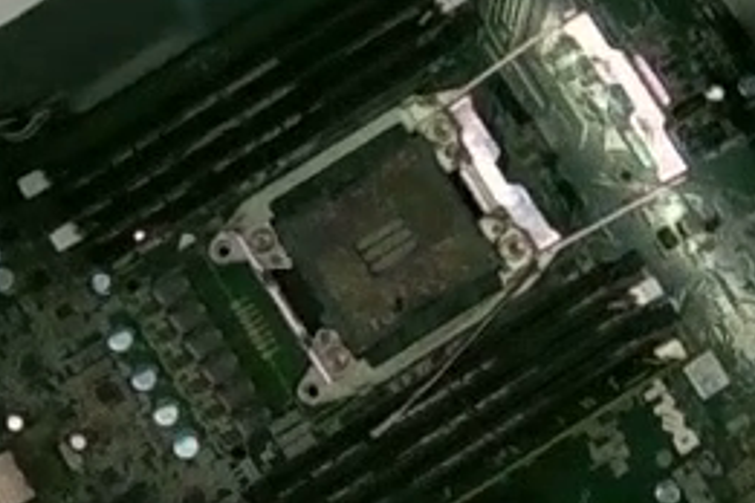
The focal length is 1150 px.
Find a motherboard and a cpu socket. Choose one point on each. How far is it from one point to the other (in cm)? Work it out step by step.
Motherboard: at (458, 270), depth ≈ 38.4 cm
Cpu socket: at (386, 244), depth ≈ 38.5 cm
Offset across the image ≈ 2.6 cm
Depth offset = 38.5 − 38.4 = 0.1 cm
Distance = √(offset across the image² + depth offset²) = √(2.6² + 0.1²) = 2.6 cm
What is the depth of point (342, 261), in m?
0.39
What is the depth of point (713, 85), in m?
0.39
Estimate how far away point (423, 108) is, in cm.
38.6
